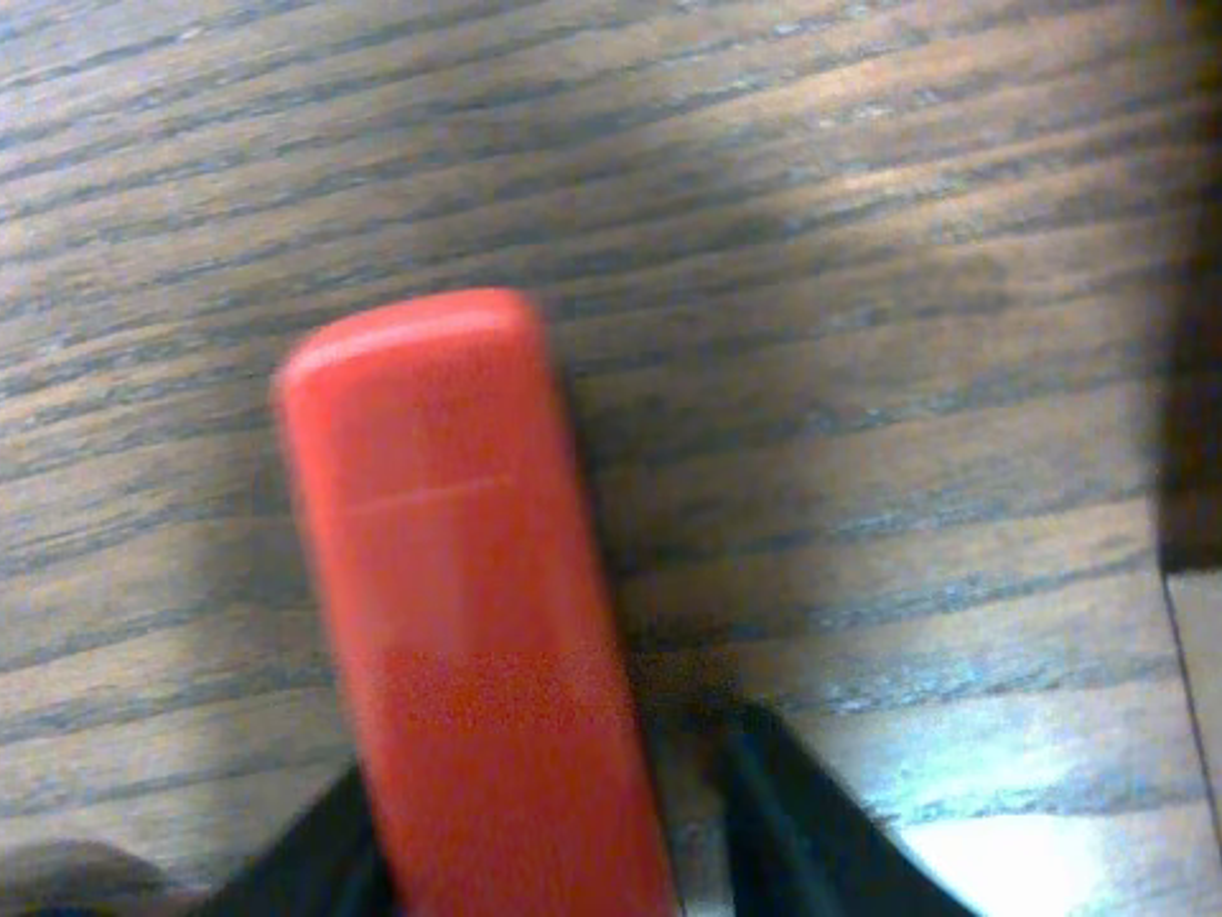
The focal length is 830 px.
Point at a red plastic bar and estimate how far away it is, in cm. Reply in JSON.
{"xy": [436, 492], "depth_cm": 5.7}
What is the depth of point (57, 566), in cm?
10.4
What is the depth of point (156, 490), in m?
0.103
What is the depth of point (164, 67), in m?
0.103
